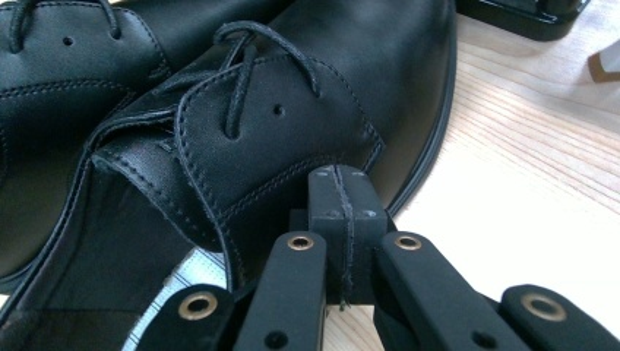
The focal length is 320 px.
farther one between the surface at x=439, y=223 and the surface at x=182, y=315: surface at x=439, y=223
estimated depth of the surface at x=427, y=174 (cm): 16.5
closest between the surface at x=518, y=101 and the surface at x=522, y=306: surface at x=522, y=306
the surface at x=135, y=84 distance from lens (cm): 14.8
distance the surface at x=518, y=101 to the surface at x=430, y=250 (cm): 13.9
the surface at x=430, y=250 z-depth (cm): 6.9
the surface at x=439, y=223–the surface at x=135, y=84 distance (cm): 15.9
spatial distance the surface at x=427, y=174 to the surface at x=522, y=306 (cm): 11.5
